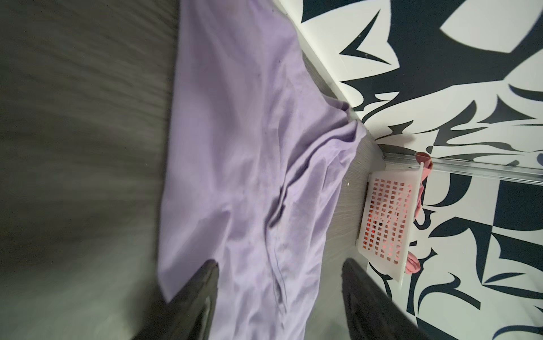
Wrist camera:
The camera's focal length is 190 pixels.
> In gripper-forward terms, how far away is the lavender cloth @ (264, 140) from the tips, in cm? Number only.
9
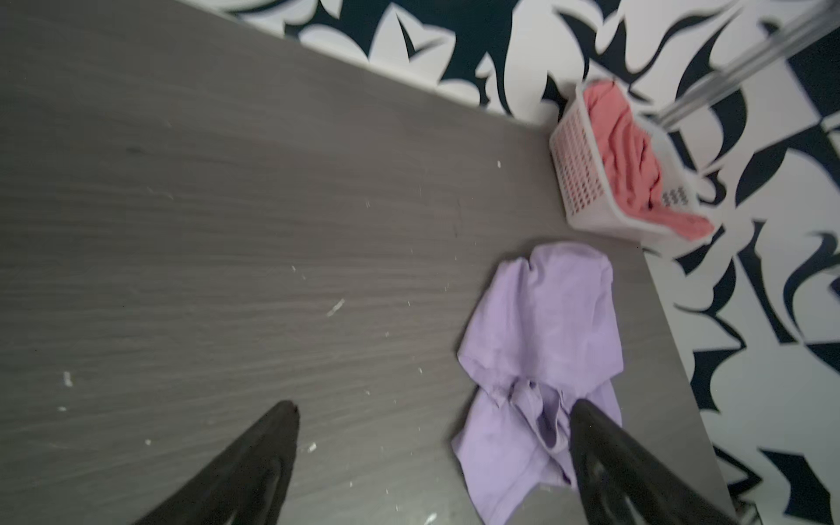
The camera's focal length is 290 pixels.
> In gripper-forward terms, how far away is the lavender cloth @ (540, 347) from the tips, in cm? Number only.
23
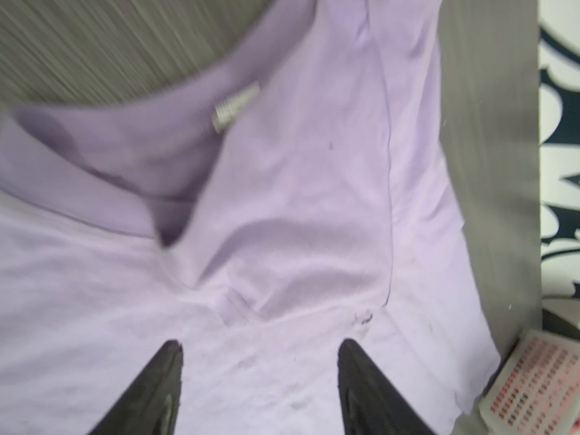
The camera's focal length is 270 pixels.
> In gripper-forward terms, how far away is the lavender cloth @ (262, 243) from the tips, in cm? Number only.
8
